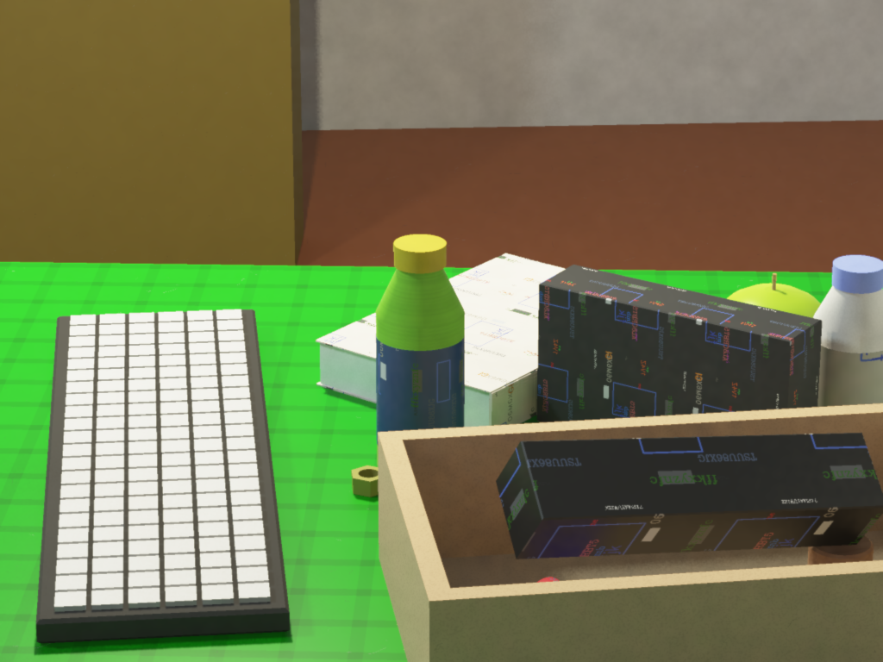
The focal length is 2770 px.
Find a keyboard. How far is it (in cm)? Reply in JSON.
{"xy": [159, 482], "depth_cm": 157.6}
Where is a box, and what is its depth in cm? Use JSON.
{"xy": [688, 494], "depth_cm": 139.1}
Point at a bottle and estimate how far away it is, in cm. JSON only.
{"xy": [852, 334], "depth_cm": 161.1}
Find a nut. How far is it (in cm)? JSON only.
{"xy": [366, 481], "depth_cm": 158.8}
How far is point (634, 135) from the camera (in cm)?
429.5
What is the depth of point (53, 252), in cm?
373.1
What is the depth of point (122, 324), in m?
1.80
